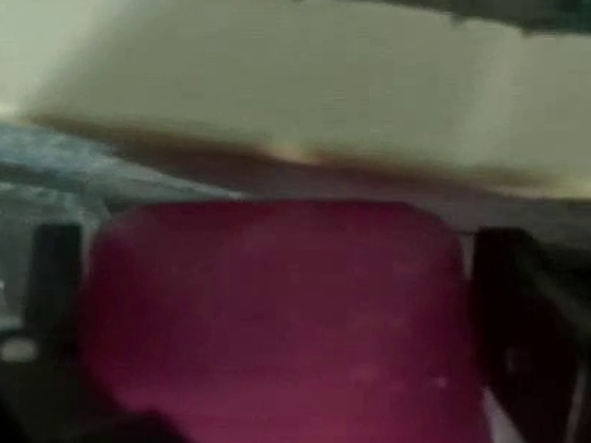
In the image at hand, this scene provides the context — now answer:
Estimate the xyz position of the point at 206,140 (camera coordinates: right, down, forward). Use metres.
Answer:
(-0.012, -0.011, 0.141)

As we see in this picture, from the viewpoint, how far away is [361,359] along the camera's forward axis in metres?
0.15

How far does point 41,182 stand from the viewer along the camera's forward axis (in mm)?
204

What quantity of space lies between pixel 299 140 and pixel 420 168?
18 millimetres

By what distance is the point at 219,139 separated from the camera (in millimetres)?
142

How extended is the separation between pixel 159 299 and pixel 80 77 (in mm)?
35

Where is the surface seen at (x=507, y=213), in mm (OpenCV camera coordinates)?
(33, -2, 183)

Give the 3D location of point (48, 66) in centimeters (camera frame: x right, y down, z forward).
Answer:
(-3.1, -2.0, 13.3)

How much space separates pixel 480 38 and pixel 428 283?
3.5 centimetres

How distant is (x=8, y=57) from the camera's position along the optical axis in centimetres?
13.1

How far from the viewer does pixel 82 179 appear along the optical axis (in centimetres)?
19.3

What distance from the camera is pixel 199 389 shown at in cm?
14.7

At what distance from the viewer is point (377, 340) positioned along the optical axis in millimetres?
152

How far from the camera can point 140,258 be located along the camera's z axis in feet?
0.50

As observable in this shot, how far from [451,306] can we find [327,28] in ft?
0.15

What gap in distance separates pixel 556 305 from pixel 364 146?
31 millimetres

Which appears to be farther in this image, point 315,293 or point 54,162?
point 54,162

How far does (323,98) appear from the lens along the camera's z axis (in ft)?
0.47

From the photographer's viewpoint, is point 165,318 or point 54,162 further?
point 54,162
